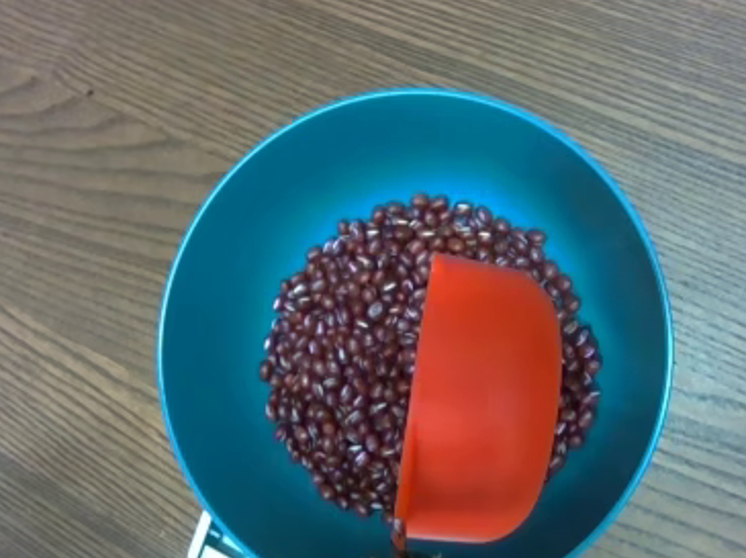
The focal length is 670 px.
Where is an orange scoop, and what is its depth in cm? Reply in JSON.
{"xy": [485, 395], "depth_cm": 11.4}
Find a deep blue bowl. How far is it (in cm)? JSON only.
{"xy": [385, 146], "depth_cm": 24.0}
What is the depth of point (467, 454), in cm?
11.3
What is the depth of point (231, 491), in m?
0.23
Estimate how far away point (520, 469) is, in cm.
11.5
